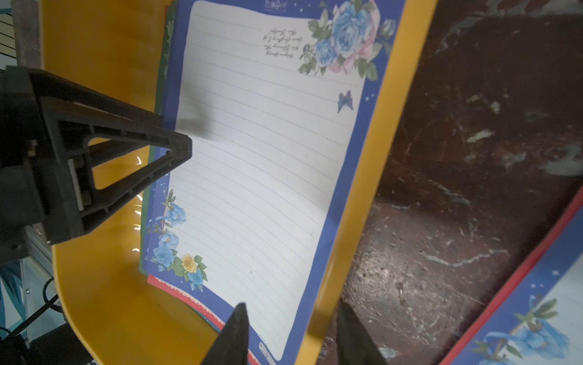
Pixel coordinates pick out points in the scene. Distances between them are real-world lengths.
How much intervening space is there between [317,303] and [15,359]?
40.4 centimetres

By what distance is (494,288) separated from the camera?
0.419 ft

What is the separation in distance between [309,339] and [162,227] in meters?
0.188

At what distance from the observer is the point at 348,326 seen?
0.264 feet

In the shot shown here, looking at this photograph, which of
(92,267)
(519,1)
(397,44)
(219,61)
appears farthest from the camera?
(92,267)

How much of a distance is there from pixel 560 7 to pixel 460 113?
0.168 ft

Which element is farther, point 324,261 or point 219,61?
point 219,61

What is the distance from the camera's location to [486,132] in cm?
11.9

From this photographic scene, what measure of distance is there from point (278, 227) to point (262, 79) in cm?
9.4

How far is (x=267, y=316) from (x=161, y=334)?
0.123 metres

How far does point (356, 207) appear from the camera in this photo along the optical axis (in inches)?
3.21

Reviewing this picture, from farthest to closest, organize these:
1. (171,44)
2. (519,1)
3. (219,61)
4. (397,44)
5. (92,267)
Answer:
1. (92,267)
2. (171,44)
3. (219,61)
4. (519,1)
5. (397,44)

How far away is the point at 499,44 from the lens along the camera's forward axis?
0.368ft

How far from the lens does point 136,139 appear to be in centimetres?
13.6

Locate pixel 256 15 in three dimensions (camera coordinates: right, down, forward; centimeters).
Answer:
(-2.3, -10.1, 15.4)

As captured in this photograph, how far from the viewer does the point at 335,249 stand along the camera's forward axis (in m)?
0.087

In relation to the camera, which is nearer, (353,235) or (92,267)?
(353,235)

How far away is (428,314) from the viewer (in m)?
0.145

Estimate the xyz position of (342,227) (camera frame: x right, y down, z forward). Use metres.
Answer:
(0.018, 0.015, 0.085)

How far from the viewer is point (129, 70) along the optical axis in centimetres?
21.2

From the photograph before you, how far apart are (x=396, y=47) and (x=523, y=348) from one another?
157 millimetres

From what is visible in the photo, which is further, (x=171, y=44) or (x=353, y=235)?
(x=171, y=44)

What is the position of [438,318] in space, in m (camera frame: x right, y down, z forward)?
(0.088, 0.075, 0.142)
